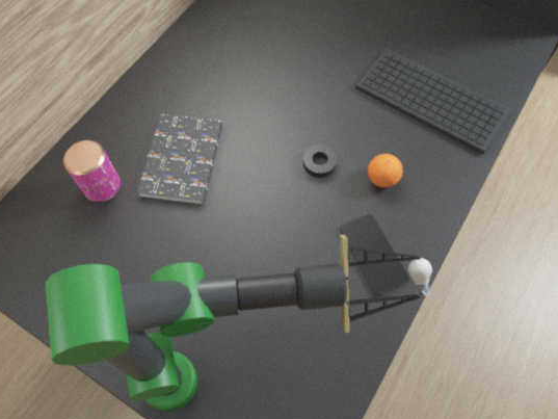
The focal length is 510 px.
Query: What's the spatial distance between the bulb seen at (x=421, y=276) and the book seen at (x=181, y=159)?
Result: Roughly 21.6 inches.
Query: Roughly how far is the can seen at (x=91, y=171) from point (x=524, y=321) in the actual scene?
Result: 51.3 inches or so.
Query: What distance is there between point (x=189, y=384) and point (x=194, y=94)?
Result: It comes to 24.2 inches.
Query: Is it the case that point (x=194, y=94) lies farther from the camera than the can seen at (x=91, y=171)?
Result: Yes.
Query: Give me the range from the camera to the book seen at (x=181, y=159).
Result: Estimated at 40.4 inches.
Query: I need the actual distance from point (x=472, y=94) to point (x=321, y=151), not the on-screen one.
Result: Close to 14.0 inches.
Query: How much distance separates the camera from the bulb seen at (x=421, y=276)?
Result: About 26.9 inches.
Query: Give me the depth of point (x=524, y=321).
Result: About 60.9 inches from the camera.
